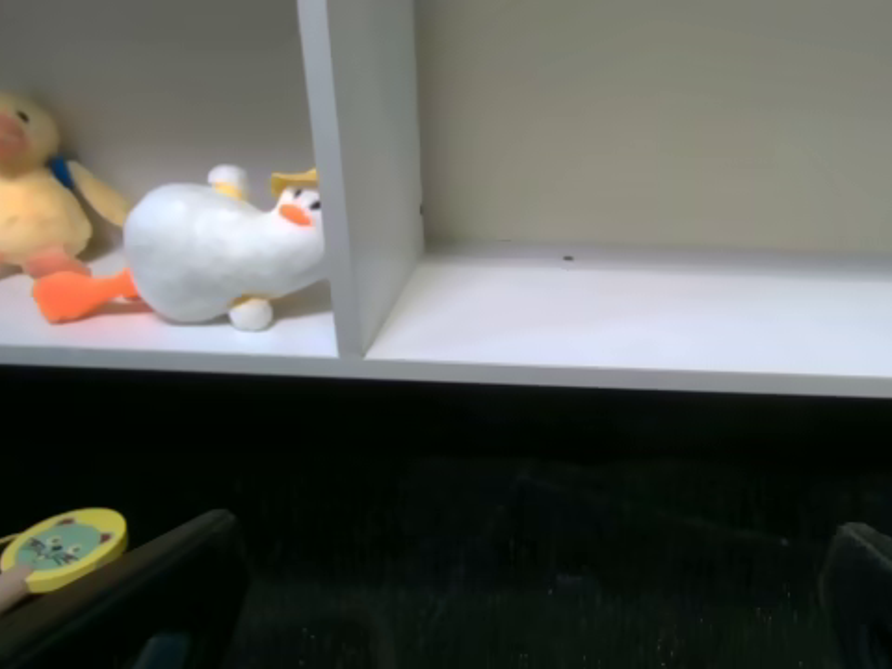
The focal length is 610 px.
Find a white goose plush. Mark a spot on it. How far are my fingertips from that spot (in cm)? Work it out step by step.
Where the fingertips would meet: pixel (537, 527), depth ≈ 9.9 cm
White goose plush: pixel (214, 251), depth ≈ 32.0 cm
Forward = object depth − fingertip depth = 32.0 − 9.9 = 22.1 cm
Right of the fingertips ≈ -17.0 cm
Down from the fingertips ≈ -7.8 cm
Straight-line distance = √(forward² + right² + down²) = √(22.1² + (-17.0)² + (-7.8)²) = 29.0 cm
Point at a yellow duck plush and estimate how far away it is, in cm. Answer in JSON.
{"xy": [12, 186], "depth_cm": 37.6}
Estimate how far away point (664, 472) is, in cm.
38.4
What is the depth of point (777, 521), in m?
0.348
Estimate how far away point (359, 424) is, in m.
0.421
